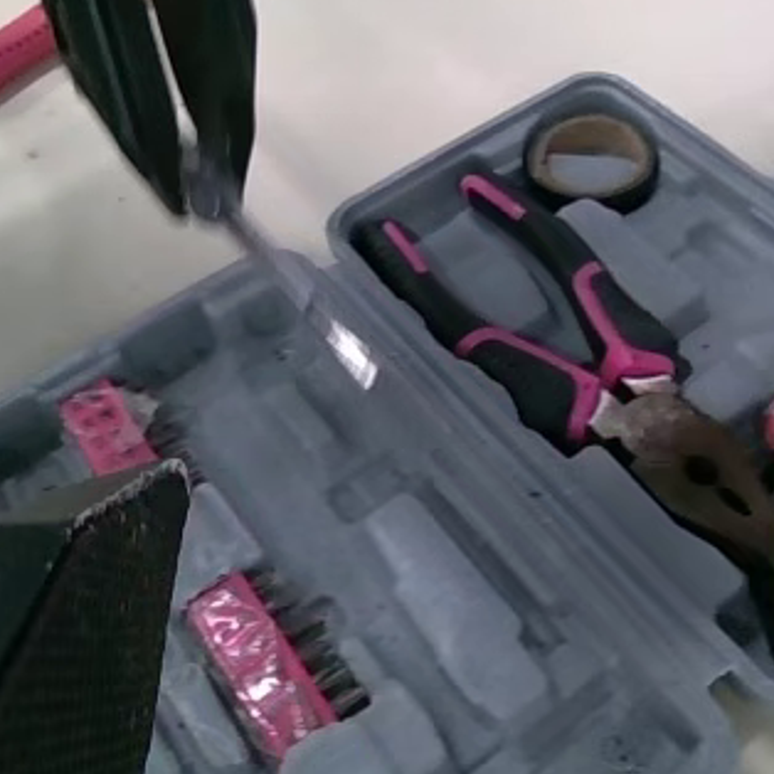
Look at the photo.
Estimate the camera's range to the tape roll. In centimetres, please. 32.8cm.
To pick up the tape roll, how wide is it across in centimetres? 4.4cm.
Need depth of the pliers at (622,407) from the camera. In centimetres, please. 25.9cm.
